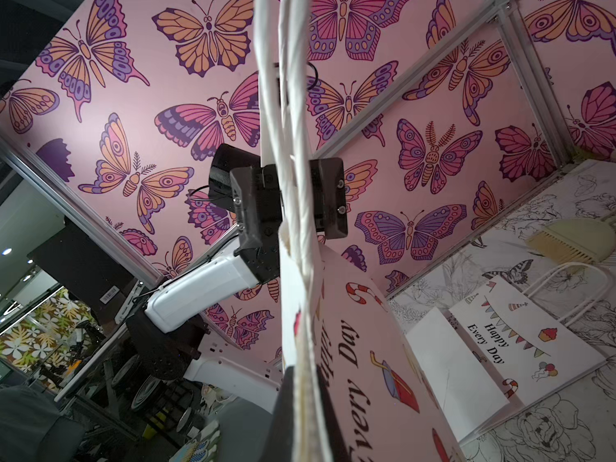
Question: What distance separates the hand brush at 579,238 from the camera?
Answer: 518 millimeters

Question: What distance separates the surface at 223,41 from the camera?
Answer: 590 millimeters

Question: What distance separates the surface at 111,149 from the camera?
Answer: 647 millimeters

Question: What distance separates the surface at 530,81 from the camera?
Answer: 634 millimeters

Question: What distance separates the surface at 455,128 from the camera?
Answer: 677 millimeters

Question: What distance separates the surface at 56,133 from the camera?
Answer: 627 millimeters

